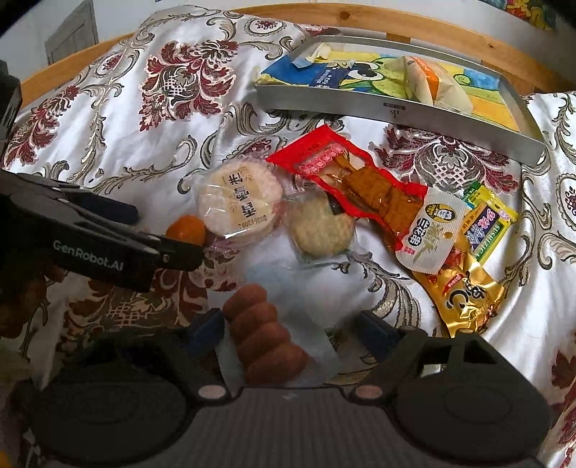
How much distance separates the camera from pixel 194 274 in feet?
0.629

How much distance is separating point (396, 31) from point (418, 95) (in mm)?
273

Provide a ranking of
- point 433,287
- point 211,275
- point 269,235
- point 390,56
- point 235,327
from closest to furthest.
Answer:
point 235,327
point 433,287
point 211,275
point 269,235
point 390,56

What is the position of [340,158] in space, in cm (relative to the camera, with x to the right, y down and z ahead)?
(4.4, -8.1, 22.5)

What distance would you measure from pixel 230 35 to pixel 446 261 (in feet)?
1.425

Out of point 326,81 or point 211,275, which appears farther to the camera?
point 326,81

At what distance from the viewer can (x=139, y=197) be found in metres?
0.244

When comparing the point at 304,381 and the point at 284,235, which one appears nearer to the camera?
the point at 304,381

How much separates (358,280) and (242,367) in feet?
0.316

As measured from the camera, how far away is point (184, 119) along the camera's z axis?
277mm

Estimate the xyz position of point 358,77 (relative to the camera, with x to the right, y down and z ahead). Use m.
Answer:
(0.098, -0.252, 0.321)

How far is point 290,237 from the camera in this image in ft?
0.712

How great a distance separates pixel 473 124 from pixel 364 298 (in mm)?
209

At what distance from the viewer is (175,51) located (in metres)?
0.285

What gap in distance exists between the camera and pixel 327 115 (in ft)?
0.959

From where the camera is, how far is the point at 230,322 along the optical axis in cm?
13.6

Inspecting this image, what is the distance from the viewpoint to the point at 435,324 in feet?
0.481

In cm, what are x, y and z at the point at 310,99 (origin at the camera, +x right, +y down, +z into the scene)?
(2.2, -17.0, 26.6)

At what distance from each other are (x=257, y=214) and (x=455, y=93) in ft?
0.770

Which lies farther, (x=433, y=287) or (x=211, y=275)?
(x=211, y=275)

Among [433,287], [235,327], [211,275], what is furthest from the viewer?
[211,275]

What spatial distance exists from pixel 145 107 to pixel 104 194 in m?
0.133

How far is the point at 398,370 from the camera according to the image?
0.210ft
